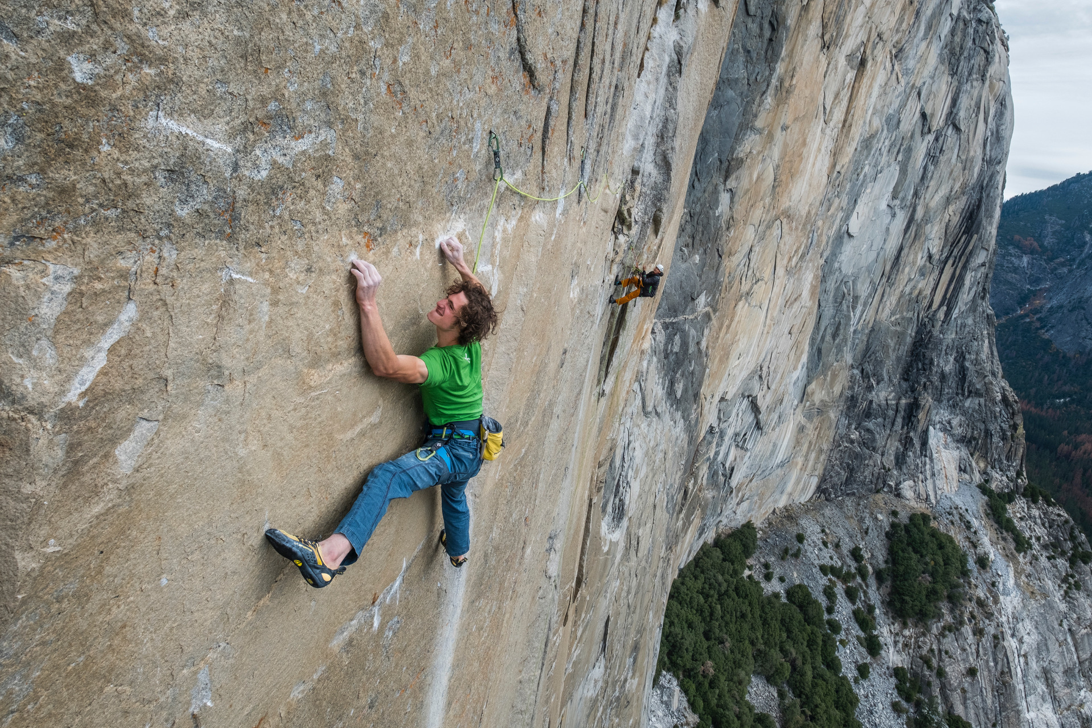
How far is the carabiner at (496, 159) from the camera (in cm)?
303.7
